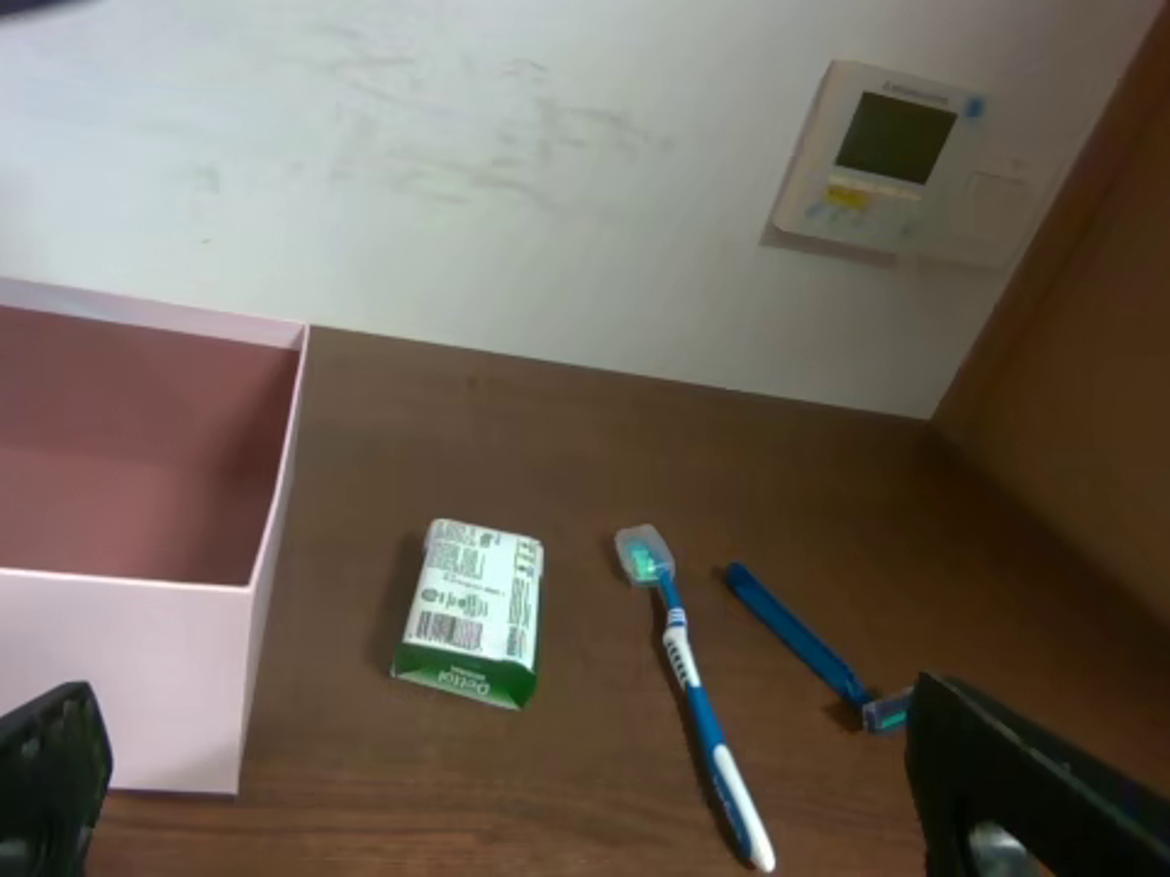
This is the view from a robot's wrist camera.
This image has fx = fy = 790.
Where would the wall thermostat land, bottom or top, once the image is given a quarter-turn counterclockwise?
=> top
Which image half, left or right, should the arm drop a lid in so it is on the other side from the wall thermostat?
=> left
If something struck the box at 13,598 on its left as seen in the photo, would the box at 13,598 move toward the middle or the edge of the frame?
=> the middle
